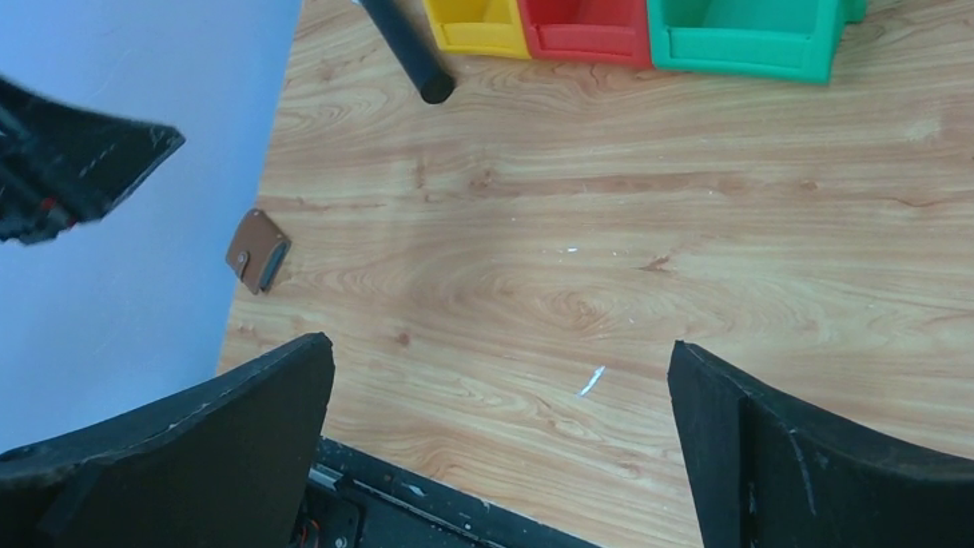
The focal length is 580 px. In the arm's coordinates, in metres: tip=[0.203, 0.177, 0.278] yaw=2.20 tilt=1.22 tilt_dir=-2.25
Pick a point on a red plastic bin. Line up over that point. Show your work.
Red plastic bin: at (583, 10)
Where the gripper would land: (759, 397)
Error right in the picture ≈ -0.107 m
Error up in the picture ≈ 0.332 m
Picture right, in the arm's axes = (cos(yaw), sin(yaw)) = (cos(2.20), sin(2.20)) = (-0.589, 0.808)
Picture up, in the arm's axes = (-sin(yaw), cos(yaw)) = (-0.808, -0.589)
Move = error right · picture right + error up · picture up = -0.107 · (-0.589, 0.808) + 0.332 · (-0.808, -0.589) = (-0.205, -0.282) m
New position = tip + move = (0.203, 0.177) + (-0.205, -0.282) = (-0.002, -0.105) m
Length of the move = √((-0.205)² + (-0.282)²) = 0.349 m
Lined up to begin with (within 0.02 m)? 0.349 ≥ 0.02, so no
